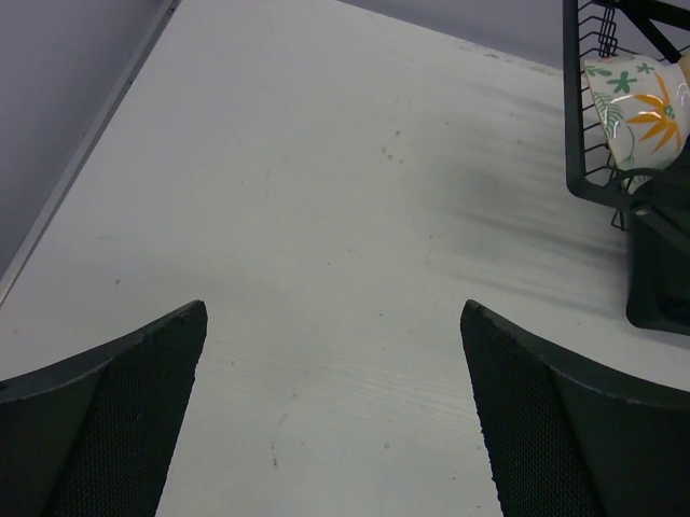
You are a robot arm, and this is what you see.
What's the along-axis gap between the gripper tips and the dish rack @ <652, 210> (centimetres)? 15.1
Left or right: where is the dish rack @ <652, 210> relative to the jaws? right
